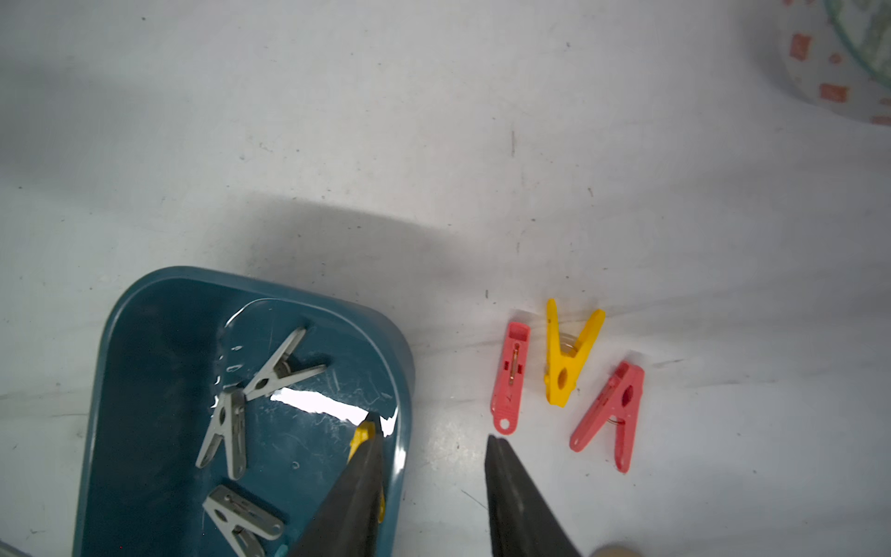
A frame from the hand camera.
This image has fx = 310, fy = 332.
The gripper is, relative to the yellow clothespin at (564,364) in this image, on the left.
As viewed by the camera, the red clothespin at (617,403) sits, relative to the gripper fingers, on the right.
